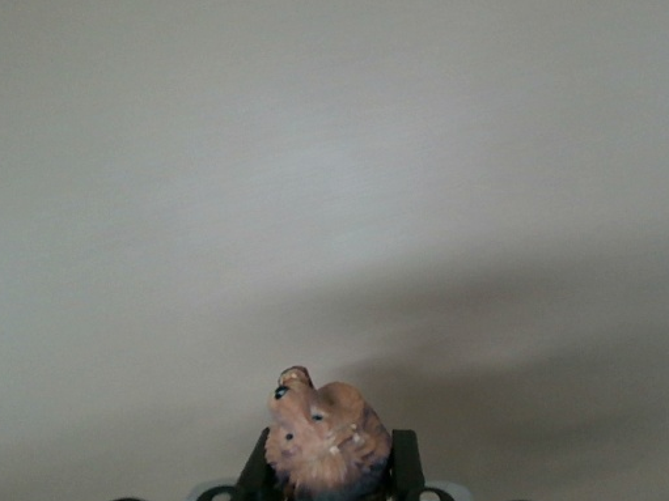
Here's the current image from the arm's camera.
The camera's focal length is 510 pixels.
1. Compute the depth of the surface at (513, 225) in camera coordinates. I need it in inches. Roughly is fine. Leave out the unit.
9
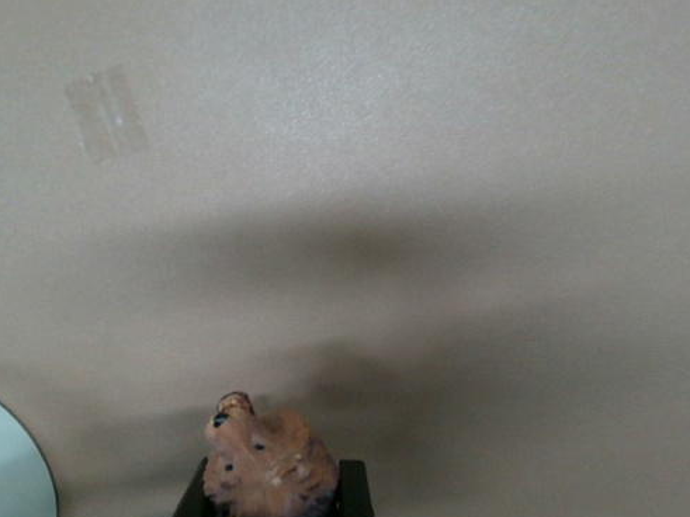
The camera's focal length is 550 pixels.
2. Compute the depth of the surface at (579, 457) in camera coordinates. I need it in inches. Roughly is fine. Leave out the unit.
8
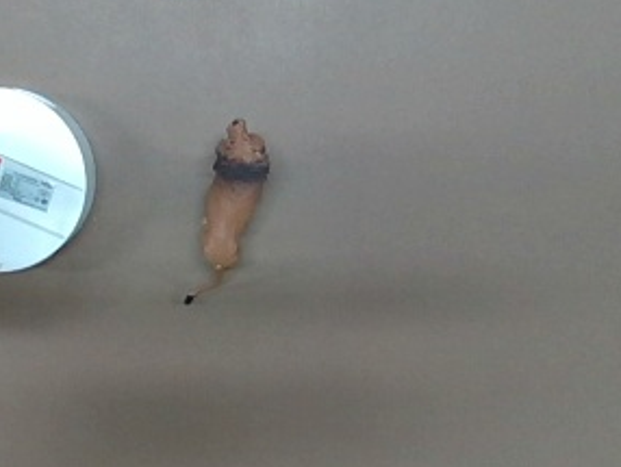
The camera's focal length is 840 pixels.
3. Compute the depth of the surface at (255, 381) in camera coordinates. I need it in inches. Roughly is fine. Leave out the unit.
23
